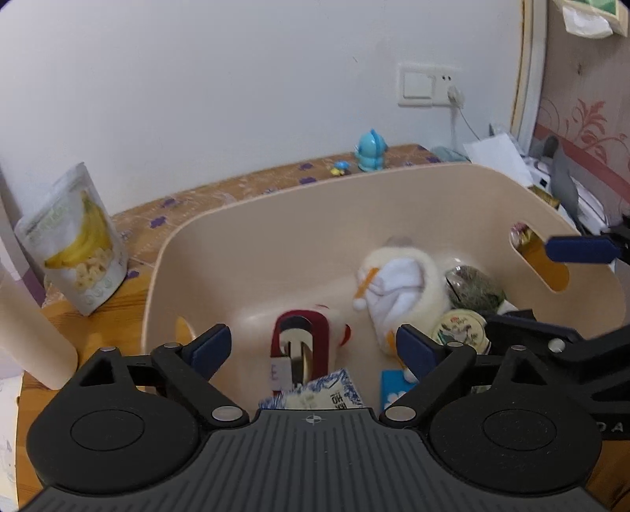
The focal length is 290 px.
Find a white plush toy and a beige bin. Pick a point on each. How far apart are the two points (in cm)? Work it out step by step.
White plush toy: at (401, 283), depth: about 23.8 cm
Beige bin: at (246, 262), depth: about 22.9 cm
Offset across the image: about 12.8 cm
Depth offset = 23.8 - 22.9 = 0.9 cm
Total distance = sqrt(offset across the image^2 + depth offset^2) = sqrt(12.8^2 + 0.9^2) = 12.8 cm
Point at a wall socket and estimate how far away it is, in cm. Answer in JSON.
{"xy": [440, 77], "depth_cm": 47.6}
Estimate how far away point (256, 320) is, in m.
0.26
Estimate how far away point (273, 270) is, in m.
0.24
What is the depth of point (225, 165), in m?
0.48
